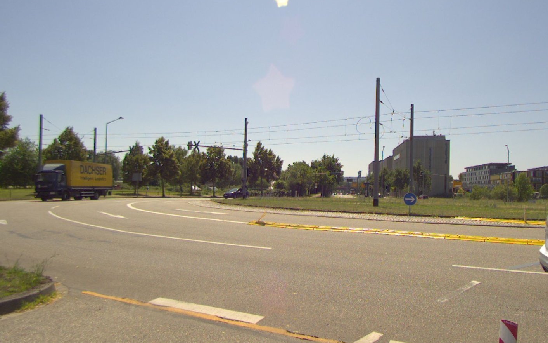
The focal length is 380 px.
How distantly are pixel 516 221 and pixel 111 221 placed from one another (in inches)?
486

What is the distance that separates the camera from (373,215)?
1631 centimetres

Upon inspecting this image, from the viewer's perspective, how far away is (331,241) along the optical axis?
9.28 metres

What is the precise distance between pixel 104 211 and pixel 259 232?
10.0 m

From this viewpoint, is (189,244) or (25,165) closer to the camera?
(189,244)

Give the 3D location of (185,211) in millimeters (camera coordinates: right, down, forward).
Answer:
(-4172, 1796, 18185)

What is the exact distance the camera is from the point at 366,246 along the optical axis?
8.61m

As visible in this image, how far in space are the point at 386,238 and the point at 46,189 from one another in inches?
1365

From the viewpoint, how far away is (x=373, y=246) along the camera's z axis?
859 cm

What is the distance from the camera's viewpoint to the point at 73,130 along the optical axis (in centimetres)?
5795

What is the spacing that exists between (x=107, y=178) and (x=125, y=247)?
3686 cm

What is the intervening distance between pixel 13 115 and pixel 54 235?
32940 mm

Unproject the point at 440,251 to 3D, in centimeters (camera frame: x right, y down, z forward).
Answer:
(357, 165, 799)

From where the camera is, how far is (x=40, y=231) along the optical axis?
1097 cm

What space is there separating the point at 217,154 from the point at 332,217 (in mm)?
55272

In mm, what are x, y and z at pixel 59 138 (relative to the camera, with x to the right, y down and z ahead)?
(-31292, -4630, 57235)

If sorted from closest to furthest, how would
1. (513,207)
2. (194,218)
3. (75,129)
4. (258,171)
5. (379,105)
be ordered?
(513,207)
(194,218)
(379,105)
(75,129)
(258,171)

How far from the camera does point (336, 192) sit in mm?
37869

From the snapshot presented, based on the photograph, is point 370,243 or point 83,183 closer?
point 370,243

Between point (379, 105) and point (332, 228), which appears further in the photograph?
point (379, 105)

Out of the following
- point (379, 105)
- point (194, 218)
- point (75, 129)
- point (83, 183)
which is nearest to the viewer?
point (194, 218)

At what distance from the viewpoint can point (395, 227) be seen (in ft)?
38.2

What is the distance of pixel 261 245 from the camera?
8.60m
